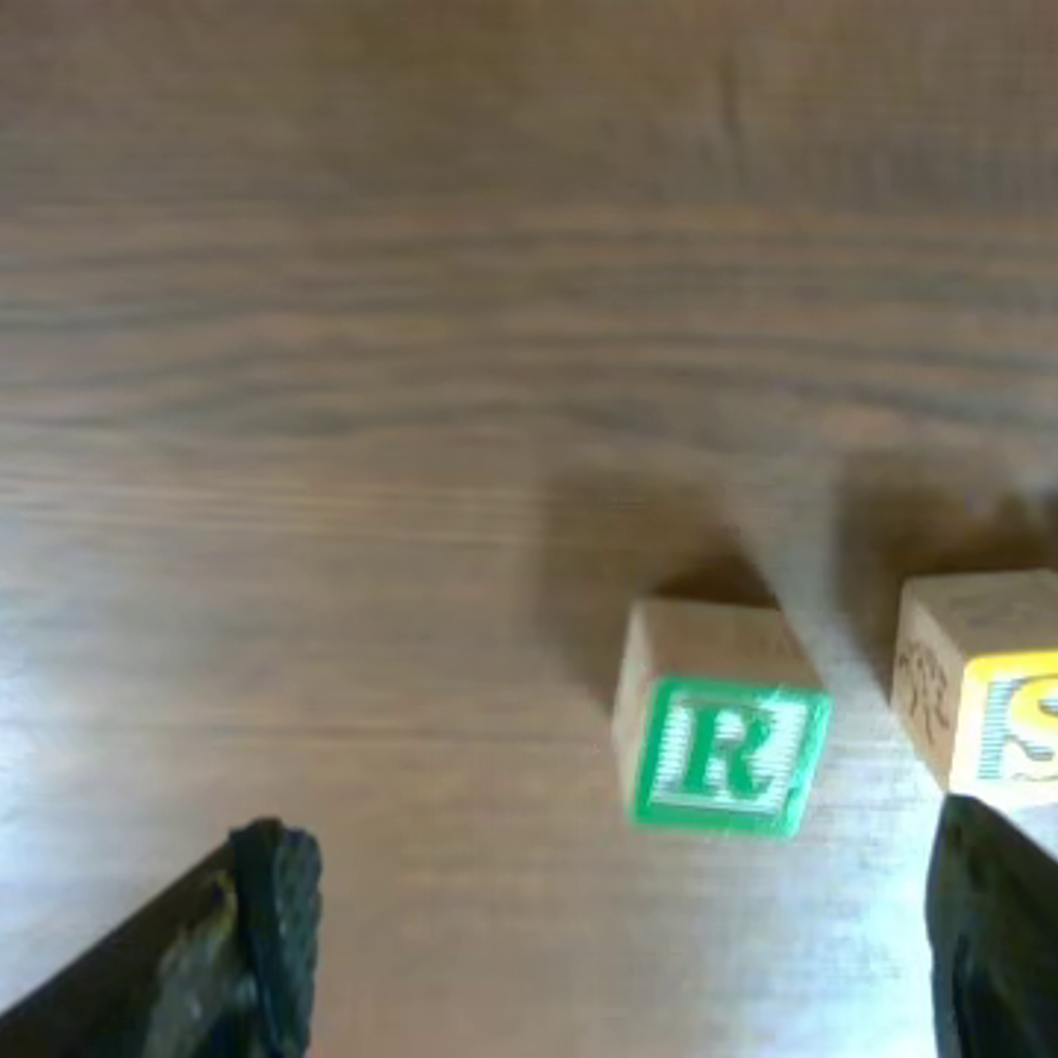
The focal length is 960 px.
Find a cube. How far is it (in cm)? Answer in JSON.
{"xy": [1015, 659], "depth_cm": 15.4}
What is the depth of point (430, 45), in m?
0.146
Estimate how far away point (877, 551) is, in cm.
18.0
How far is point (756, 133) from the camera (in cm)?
15.2
